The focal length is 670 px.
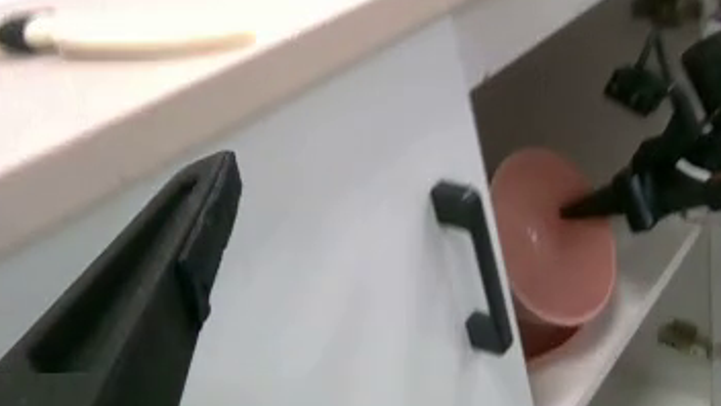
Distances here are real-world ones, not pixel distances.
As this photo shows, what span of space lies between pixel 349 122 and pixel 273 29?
44 mm

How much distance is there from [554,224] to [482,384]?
0.836ft

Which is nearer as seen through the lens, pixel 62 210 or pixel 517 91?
pixel 62 210

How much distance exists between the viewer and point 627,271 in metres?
0.629

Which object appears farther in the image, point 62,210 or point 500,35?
point 500,35

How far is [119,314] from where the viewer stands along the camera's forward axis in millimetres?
95

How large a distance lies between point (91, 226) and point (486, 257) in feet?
0.608

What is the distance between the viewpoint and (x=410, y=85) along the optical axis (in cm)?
26.9

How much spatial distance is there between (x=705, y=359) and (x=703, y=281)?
0.363ft

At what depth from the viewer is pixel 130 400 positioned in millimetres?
88

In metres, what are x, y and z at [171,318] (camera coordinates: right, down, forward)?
(-0.027, 0.017, 0.104)

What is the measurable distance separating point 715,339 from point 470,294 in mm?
555

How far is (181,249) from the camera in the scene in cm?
10.7

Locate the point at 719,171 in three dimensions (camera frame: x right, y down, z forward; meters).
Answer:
(0.265, -0.024, 0.465)

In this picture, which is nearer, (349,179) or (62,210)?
(62,210)

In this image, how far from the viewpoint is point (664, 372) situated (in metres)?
0.797

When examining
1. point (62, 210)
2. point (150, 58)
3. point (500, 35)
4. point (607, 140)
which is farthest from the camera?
point (607, 140)

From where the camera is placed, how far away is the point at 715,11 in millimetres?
569

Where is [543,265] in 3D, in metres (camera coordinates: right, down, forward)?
(0.157, 0.053, 0.555)

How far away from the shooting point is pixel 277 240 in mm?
234

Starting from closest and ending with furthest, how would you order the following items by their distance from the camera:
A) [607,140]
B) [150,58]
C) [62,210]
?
1. [62,210]
2. [150,58]
3. [607,140]

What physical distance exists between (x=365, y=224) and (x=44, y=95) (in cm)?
11.5

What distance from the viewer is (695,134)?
461mm
